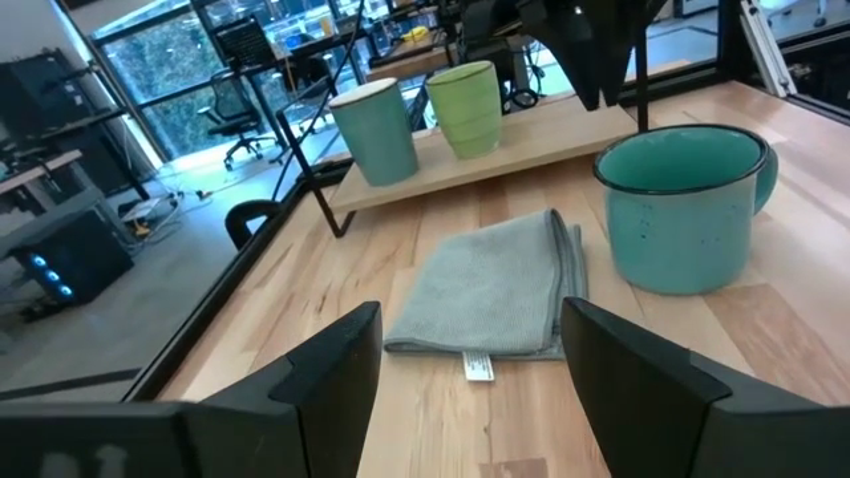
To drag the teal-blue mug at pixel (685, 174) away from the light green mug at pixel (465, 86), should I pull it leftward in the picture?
No
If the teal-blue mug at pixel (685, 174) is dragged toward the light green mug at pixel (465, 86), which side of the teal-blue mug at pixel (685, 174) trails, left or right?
Right
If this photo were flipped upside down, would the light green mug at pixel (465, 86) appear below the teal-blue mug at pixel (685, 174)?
Yes
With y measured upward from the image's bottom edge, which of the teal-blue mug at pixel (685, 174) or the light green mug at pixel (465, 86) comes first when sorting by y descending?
The light green mug
